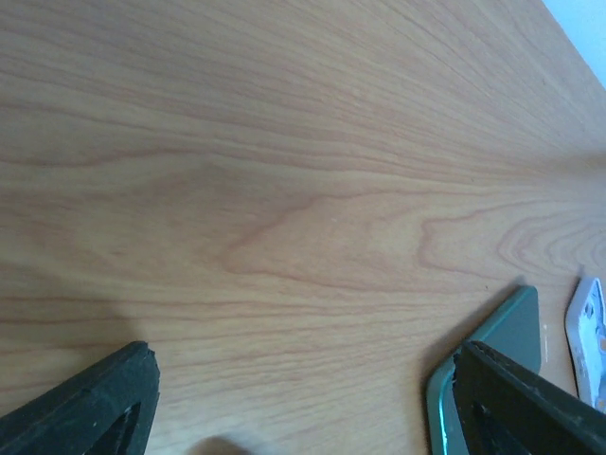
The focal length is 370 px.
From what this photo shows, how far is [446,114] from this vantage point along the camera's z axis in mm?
196

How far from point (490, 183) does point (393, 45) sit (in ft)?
0.376

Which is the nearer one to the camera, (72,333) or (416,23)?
(72,333)

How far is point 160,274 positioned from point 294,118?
69 millimetres

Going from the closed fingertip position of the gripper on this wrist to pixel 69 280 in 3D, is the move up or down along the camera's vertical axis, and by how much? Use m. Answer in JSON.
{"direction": "up", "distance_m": 0.023}

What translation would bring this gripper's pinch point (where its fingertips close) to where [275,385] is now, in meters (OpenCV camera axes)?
(-0.010, 0.018, 0.030)

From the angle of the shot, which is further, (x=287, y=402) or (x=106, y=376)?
(x=287, y=402)

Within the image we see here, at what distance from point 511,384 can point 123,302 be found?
0.089 meters

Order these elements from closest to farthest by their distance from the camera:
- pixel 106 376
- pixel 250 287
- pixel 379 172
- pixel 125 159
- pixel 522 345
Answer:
1. pixel 106 376
2. pixel 125 159
3. pixel 250 287
4. pixel 379 172
5. pixel 522 345

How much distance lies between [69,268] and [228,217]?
0.044 metres

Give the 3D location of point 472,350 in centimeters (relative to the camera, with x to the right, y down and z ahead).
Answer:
(4.0, 2.8, 8.5)

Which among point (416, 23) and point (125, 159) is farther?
point (416, 23)

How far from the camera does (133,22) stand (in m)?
0.095

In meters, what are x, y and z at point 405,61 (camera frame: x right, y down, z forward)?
(0.049, -0.078, 0.172)

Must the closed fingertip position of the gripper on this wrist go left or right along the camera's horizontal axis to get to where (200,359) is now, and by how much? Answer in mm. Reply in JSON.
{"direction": "left", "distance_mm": 30}

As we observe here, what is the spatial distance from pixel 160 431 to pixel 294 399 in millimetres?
48

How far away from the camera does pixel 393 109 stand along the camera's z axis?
0.166 m

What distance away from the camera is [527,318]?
25.3cm

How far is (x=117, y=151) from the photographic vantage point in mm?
93

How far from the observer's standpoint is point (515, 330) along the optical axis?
239 millimetres

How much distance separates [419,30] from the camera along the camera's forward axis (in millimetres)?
179

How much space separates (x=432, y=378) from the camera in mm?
182

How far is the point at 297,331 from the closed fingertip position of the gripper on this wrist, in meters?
0.037

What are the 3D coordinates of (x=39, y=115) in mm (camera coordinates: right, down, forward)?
(-59, -26, 82)

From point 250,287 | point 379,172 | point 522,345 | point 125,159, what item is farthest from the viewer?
point 522,345

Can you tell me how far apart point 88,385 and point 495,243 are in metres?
0.237

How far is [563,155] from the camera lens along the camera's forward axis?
328 millimetres
